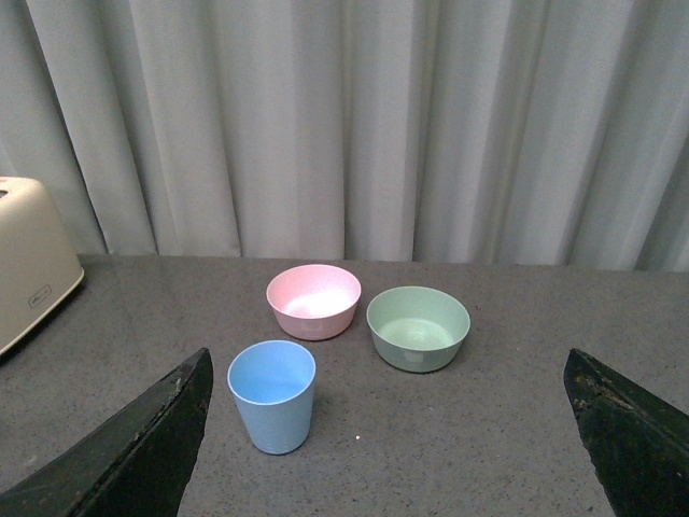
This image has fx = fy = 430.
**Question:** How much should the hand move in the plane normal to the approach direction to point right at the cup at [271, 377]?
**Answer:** Left: 0.080m, down: 0.234m.

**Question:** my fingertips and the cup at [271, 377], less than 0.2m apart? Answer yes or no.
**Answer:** No.

